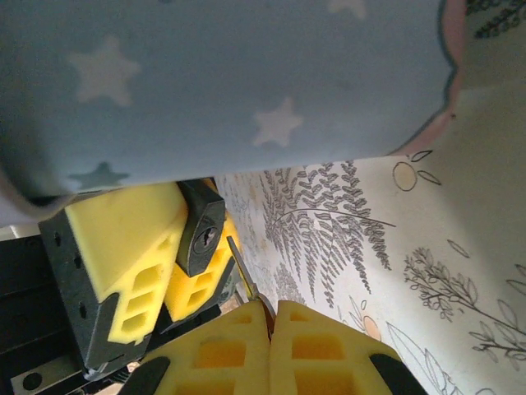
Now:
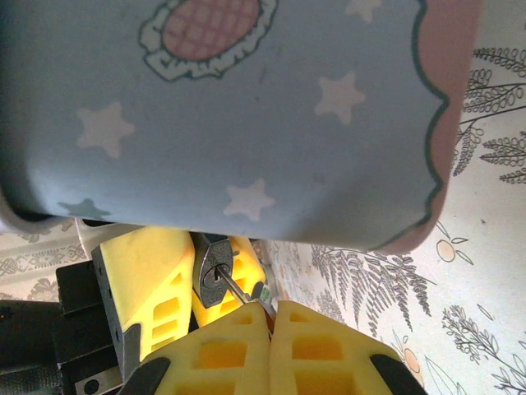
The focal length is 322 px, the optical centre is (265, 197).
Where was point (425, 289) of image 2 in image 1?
[382, 235]
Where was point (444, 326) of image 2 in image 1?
[407, 279]
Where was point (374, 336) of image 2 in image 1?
[332, 307]
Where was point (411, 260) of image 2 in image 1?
[364, 202]
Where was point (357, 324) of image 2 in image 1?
[314, 296]
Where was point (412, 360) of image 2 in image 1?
[373, 328]
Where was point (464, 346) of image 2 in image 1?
[433, 300]
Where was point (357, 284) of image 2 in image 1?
[310, 248]
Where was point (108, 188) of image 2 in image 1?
moved
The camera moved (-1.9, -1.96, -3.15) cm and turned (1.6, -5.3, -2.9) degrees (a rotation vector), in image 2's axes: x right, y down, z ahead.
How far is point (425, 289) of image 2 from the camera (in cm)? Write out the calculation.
In image 1: (382, 235)
Lens distortion: small
Corrected for the turn = (382, 235) rotated by (-1.6, 5.3, 2.9) degrees = (415, 253)
Disparity in y = 253 − 289 = -36 px
Pixels from centre = 253 − 197 = 56 px
Depth = (focal length × move down − pixels from centre × move ahead) / disparity = (322 × (-1.96) − 56 × (-3.15)) / (-36) = (-631.12 − (-176.4)) / (-36) = -454.72 / (-36) = 12.6 cm
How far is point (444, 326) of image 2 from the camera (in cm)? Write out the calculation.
In image 1: (407, 279)
Lens distortion: small
Corrected for the turn = (407, 279) rotated by (-1.6, 5.3, 2.9) degrees = (441, 301)
Disparity in y = 301 − 326 = -25 px
Pixels from centre = 301 − 197 = 104 px
Depth = (focal length × move down − pixels from centre × move ahead) / disparity = (322 × (-1.96) − 104 × (-3.15)) / (-25) = (-631.12 − (-327.6)) / (-25) = -303.52 / (-25) = 12.1 cm
